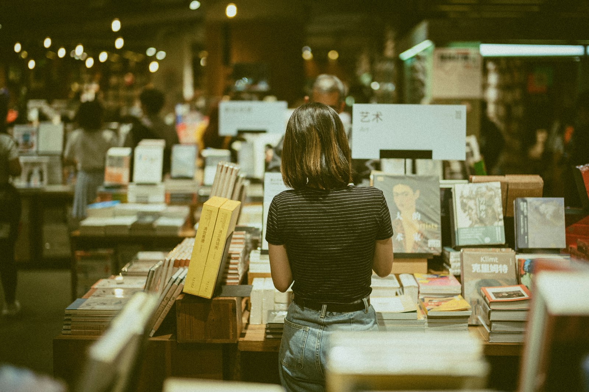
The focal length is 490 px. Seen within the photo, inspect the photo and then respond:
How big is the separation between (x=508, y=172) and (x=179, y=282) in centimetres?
820

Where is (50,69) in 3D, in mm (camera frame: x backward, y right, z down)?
(-13008, -6475, -3372)

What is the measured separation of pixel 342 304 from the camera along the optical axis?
5.65 feet

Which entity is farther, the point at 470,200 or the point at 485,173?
the point at 485,173

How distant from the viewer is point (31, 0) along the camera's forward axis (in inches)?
341

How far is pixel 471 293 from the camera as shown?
2432mm

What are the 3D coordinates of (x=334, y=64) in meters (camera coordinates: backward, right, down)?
(-20.94, 1.72, -5.65)

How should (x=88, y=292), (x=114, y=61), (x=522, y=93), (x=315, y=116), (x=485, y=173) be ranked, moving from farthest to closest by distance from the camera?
(x=114, y=61)
(x=522, y=93)
(x=485, y=173)
(x=88, y=292)
(x=315, y=116)

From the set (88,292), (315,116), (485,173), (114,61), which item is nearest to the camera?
(315,116)

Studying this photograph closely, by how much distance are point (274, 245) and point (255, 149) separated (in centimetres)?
313

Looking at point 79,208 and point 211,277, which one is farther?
point 79,208

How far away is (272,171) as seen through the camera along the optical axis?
359cm

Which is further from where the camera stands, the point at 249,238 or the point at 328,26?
the point at 328,26

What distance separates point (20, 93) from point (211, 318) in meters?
10.4

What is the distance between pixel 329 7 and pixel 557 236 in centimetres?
1038

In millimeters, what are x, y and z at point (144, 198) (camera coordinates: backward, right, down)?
(-4508, -1384, 27)

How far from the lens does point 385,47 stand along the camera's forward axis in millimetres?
11672

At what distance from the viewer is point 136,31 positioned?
1530cm

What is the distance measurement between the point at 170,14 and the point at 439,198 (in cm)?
1254

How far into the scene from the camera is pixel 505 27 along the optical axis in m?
6.07

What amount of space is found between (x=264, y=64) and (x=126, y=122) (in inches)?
106

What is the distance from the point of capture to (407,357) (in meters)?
0.87

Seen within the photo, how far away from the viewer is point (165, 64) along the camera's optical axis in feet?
51.3
